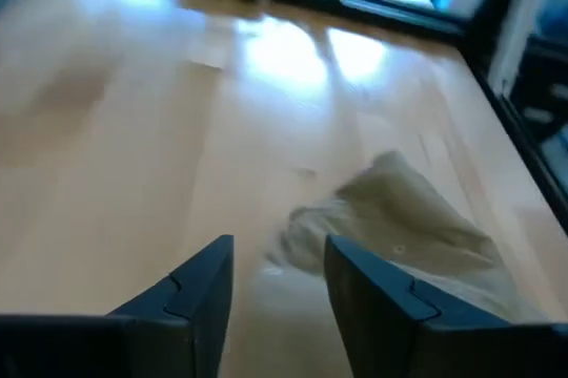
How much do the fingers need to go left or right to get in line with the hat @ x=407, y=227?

10.7 centimetres to the right

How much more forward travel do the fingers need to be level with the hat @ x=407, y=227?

~12.2 centimetres

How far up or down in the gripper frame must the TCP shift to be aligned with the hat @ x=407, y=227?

5.0 centimetres down

